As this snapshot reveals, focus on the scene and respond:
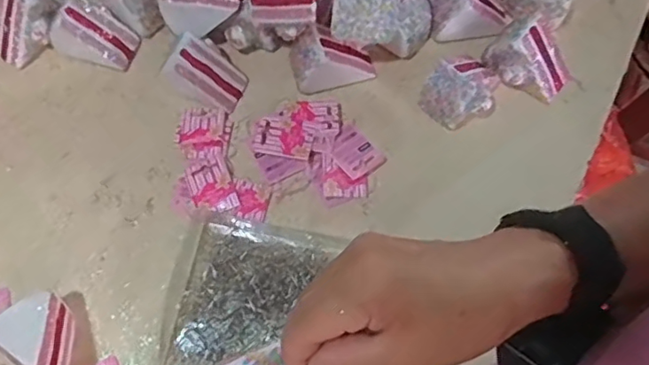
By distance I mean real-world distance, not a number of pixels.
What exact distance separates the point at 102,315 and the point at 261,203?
196mm

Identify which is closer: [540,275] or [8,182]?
[540,275]

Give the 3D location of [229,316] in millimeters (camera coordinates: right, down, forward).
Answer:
(-95, 133, 566)

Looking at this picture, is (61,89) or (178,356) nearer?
(178,356)

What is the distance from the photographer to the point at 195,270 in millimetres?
582

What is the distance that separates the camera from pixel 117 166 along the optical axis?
2.078 ft

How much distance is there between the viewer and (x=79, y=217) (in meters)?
0.61

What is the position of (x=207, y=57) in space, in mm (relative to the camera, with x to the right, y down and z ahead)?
(-130, -139, 627)

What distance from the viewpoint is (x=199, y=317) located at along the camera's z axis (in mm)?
565

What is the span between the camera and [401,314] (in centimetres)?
25.0

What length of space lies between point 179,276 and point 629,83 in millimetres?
1216

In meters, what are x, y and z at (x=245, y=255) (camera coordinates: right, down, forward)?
(-0.082, 0.075, 0.587)

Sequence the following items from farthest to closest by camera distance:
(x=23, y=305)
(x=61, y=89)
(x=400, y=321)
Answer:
(x=61, y=89)
(x=23, y=305)
(x=400, y=321)

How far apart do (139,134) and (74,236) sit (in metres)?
0.13

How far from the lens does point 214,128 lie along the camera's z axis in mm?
630

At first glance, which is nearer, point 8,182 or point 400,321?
point 400,321

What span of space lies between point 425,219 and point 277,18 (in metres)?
0.29

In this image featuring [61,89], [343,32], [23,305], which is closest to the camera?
[23,305]

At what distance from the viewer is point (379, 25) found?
60.8cm

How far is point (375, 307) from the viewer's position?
247mm

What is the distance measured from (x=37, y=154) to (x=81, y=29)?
151mm

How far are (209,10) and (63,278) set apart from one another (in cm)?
32.7

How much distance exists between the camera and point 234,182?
61.2 centimetres
